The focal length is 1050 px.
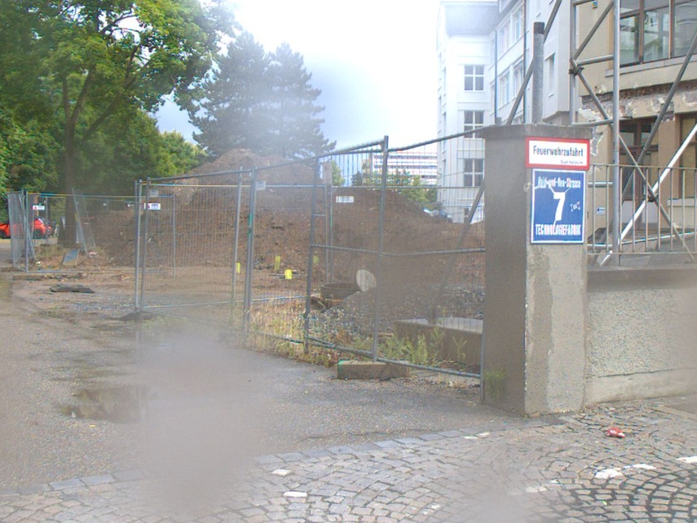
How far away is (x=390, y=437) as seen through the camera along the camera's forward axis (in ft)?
22.1

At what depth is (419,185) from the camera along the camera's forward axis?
1769 cm

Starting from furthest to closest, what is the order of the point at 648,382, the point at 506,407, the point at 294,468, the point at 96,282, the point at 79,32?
the point at 79,32 → the point at 96,282 → the point at 648,382 → the point at 506,407 → the point at 294,468

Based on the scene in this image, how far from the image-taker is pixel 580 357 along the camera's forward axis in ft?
24.5

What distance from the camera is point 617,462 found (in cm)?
594

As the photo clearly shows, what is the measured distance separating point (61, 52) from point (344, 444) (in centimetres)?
2631

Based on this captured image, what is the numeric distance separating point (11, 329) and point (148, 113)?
968 inches

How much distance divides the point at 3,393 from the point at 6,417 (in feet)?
3.67

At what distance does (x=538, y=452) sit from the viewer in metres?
6.36

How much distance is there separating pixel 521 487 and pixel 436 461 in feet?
2.19

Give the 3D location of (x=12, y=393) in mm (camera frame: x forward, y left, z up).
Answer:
(8177, 2588, -969)

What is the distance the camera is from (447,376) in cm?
875

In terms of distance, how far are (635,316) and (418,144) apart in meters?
2.28

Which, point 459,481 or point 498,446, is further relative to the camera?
point 498,446

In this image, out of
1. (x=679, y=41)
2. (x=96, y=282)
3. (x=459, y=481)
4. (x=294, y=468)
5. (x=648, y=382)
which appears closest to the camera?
(x=459, y=481)

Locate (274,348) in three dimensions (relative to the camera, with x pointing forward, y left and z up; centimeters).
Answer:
(1108, 77, -88)

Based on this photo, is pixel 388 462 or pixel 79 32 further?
pixel 79 32

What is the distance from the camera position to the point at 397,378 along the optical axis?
28.8 feet

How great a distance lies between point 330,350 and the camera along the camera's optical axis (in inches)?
401

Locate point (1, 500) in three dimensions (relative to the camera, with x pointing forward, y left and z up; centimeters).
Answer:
(524, 171, -112)

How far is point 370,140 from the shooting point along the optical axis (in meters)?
9.46

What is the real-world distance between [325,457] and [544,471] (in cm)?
128

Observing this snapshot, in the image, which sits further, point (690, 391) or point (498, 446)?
point (690, 391)
